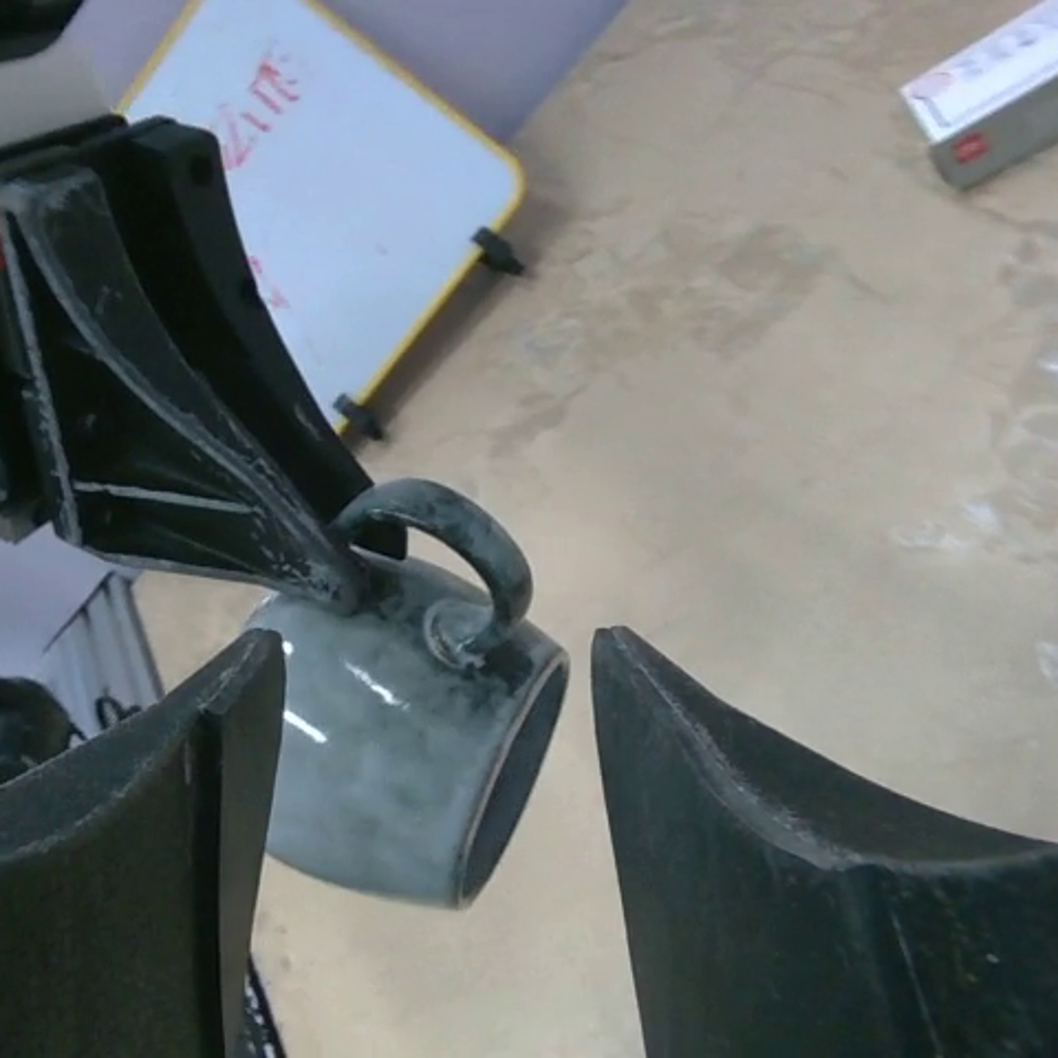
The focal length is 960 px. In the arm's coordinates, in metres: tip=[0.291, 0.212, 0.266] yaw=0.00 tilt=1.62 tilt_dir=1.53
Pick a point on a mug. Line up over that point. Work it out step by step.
Mug: pixel (400, 761)
Spot straight below the gripper: (959, 1016)
Gap right in the image ≈ -0.067 m
Gap up in the image ≈ 0.033 m
Image right, in the arm's axes = (cos(yaw), sin(yaw)) = (cos(0.00), sin(0.00)) = (1.000, 0.000)
Image up, in the arm's axes = (-sin(yaw), cos(yaw)) = (0.000, 1.000)
Move = gap right × image right + gap up × image up = -0.067 × (1.000, 0.000) + 0.033 × (0.000, 1.000) = (-0.067, 0.033) m
Target = tip + move = (0.291, 0.212) + (-0.067, 0.033) = (0.224, 0.245) m
Distance to move = √((-0.067)² + 0.033²) = 0.075 m
Lined up before moving (within 0.02 m)? 0.075 ≥ 0.02, so no
